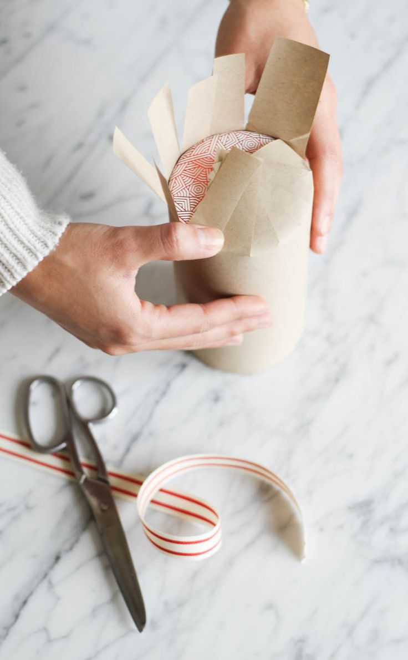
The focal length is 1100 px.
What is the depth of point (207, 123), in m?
0.77
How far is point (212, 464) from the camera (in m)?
0.83
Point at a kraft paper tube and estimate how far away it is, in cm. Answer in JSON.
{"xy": [243, 190], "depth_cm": 71.1}
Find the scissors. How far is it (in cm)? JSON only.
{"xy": [93, 485], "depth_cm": 82.0}
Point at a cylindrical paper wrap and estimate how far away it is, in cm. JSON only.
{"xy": [250, 243], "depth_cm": 72.5}
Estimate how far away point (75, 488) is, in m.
0.83
